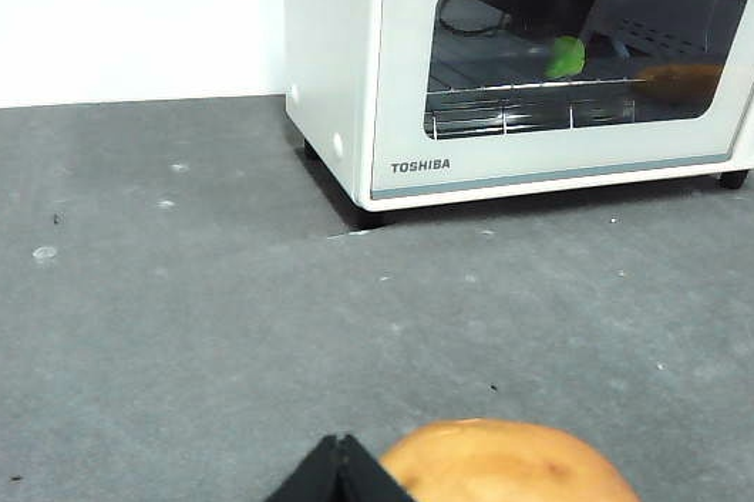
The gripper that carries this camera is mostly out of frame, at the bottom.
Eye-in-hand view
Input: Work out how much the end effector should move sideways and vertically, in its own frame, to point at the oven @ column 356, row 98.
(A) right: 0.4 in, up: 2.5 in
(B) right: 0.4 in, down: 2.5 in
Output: A
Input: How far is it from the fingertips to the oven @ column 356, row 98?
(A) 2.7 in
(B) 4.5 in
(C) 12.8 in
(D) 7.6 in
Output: C
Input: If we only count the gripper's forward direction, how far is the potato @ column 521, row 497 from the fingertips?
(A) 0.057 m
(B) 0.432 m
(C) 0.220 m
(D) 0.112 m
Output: A
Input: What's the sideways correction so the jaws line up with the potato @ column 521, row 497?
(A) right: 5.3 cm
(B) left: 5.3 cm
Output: A
